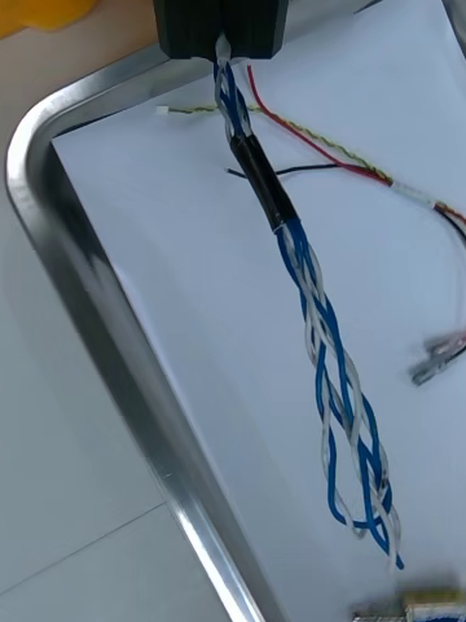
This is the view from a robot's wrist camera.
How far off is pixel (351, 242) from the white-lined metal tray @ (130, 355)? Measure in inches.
5 inches
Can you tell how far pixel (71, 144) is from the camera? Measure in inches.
9 inches
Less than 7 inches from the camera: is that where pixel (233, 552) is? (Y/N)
N
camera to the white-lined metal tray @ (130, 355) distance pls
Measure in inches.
9 inches
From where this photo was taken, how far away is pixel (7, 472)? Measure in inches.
9 inches
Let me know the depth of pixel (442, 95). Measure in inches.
10 inches
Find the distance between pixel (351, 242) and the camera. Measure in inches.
10 inches
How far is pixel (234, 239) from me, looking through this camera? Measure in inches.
10 inches
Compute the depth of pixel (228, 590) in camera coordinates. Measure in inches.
9 inches
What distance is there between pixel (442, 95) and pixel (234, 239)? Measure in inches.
5 inches
